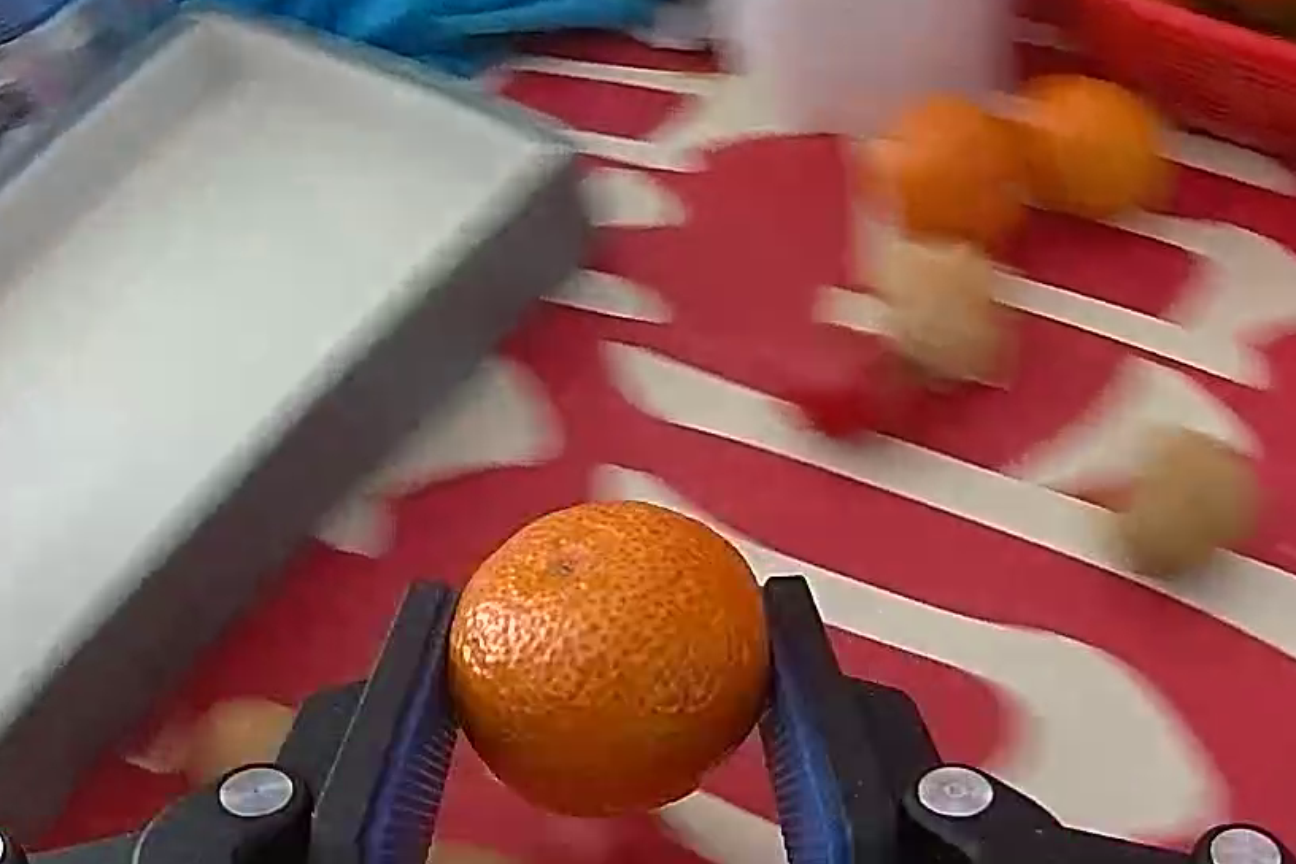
Input: Verify: width of the dimpled orange tangerine @ column 610, row 661 > 20 millimeters? Write 1 for yes and 0 for no.
Output: 1
Input: Say how far the dimpled orange tangerine @ column 610, row 661 is from the red basket @ column 1211, row 73. I need it in millimeters. Leave out the unit.
Output: 196
Input: Need depth of the red basket from the camera. I need it in millimeters. Leave out the unit.
Output: 191
Input: From this vantage point, how far off is the dimpled orange tangerine @ column 610, row 661 in millimeters? Leave out the unit.
Output: 95
